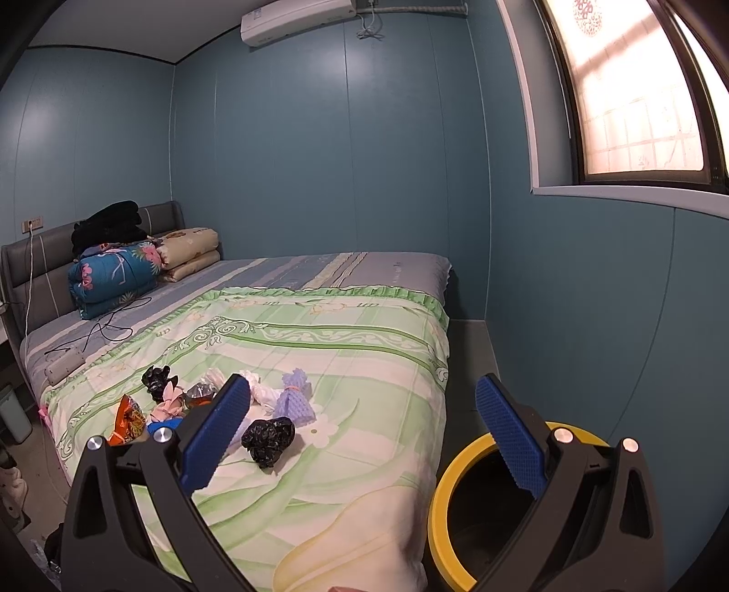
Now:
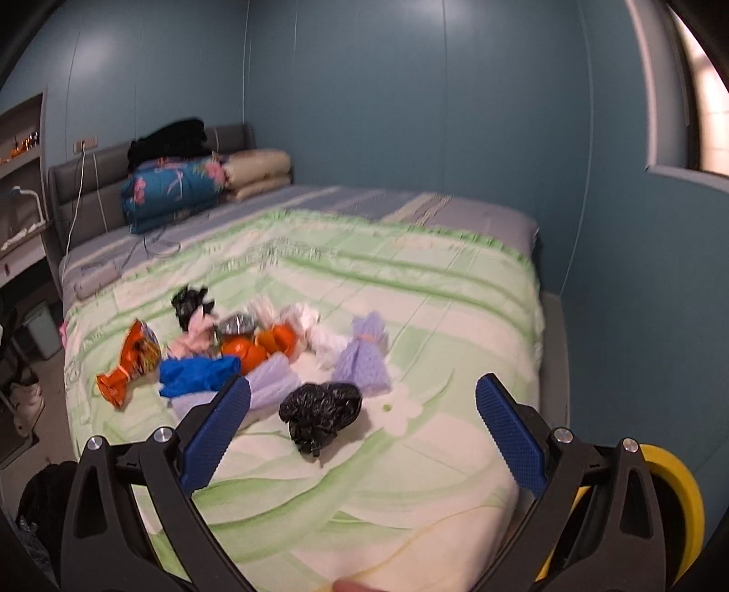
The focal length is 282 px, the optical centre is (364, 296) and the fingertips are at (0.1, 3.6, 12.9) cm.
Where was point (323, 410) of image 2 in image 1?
[268, 435]
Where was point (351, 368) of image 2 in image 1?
[285, 408]
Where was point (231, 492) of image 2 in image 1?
[218, 502]
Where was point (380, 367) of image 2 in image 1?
[305, 405]
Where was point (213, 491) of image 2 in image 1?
[206, 503]
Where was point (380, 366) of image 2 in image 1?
[305, 405]
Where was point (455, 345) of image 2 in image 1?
[360, 382]
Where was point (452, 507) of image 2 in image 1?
[370, 487]
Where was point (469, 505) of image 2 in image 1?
[384, 485]
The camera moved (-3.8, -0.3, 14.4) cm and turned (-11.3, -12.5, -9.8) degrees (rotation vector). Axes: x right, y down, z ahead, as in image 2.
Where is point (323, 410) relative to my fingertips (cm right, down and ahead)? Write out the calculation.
Same point in image 1: (268, 435)
Lens distortion: too large to triangulate
Estimated depth ≈ 23.4 cm
Right of the camera ≈ -3.7 cm
Down from the camera ≈ 10.2 cm
From the fingertips = (right, down, depth) − fingertips = (-3.7, 10.2, 23.4) − (0.1, 3.6, 12.9) = (-3.8, 6.6, 10.5) cm
Between the fingers? no
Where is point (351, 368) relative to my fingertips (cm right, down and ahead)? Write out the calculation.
Same point in image 1: (285, 408)
Lens distortion: too large to triangulate
Estimated depth ≈ 30.7 cm
Right of the camera ≈ -1.4 cm
Down from the camera ≈ 8.1 cm
From the fingertips = (right, down, depth) − fingertips = (-1.4, 8.1, 30.7) − (0.1, 3.6, 12.9) = (-1.5, 4.5, 17.8) cm
Between the fingers? no
